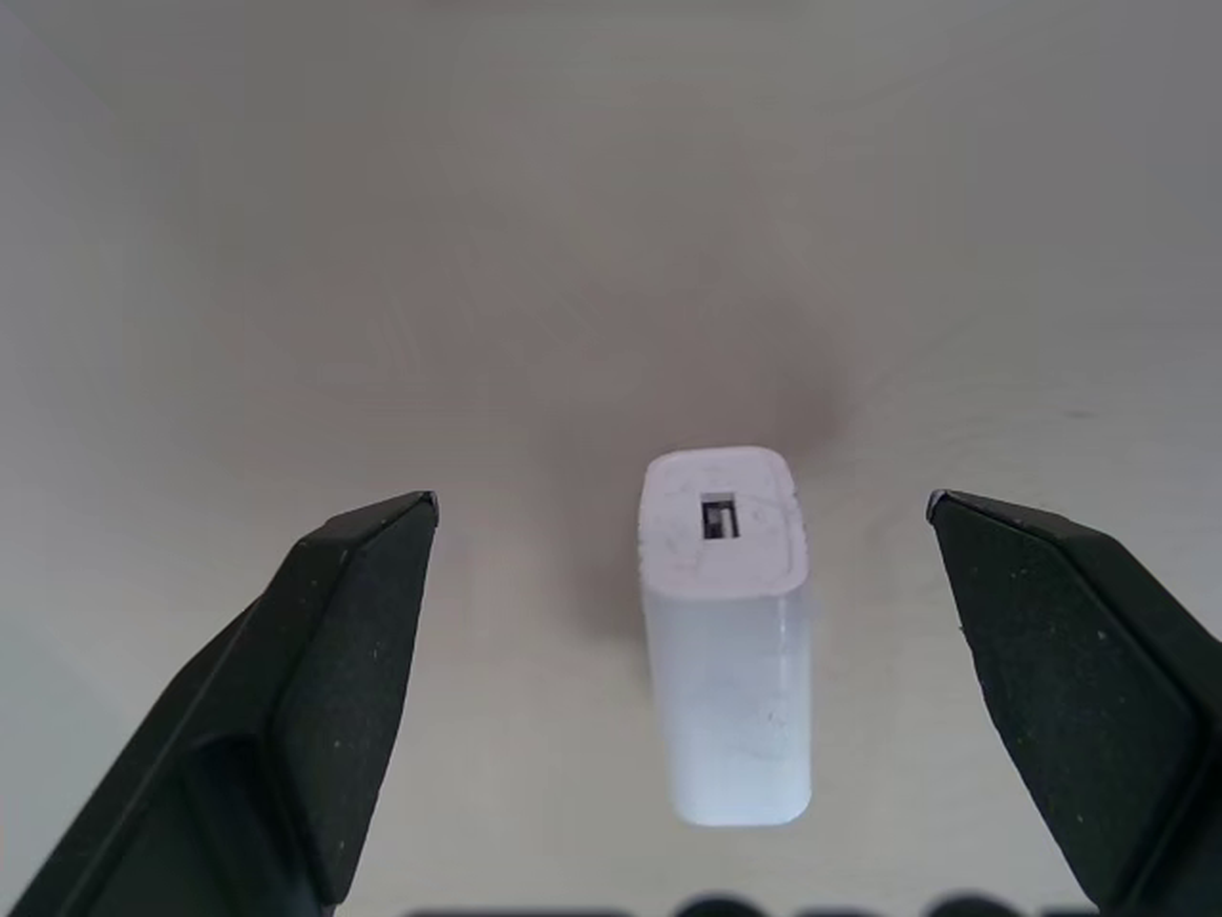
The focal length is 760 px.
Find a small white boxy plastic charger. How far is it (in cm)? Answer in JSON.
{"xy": [726, 648], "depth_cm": 10.4}
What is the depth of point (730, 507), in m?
0.109
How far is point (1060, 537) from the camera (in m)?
0.077
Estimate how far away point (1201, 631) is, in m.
0.065
